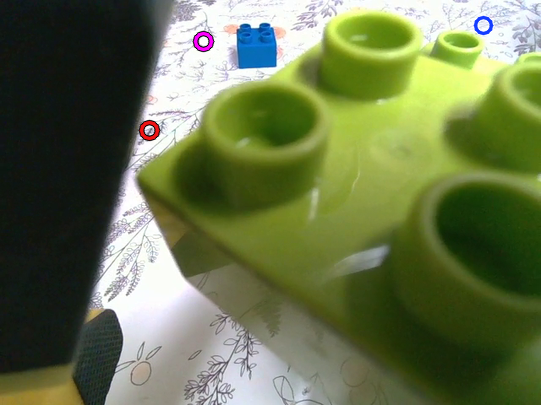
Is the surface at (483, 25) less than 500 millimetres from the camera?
yes
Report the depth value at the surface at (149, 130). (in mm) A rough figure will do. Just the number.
222
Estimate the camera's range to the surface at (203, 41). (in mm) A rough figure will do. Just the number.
301
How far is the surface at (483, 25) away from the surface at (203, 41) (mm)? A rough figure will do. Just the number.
274
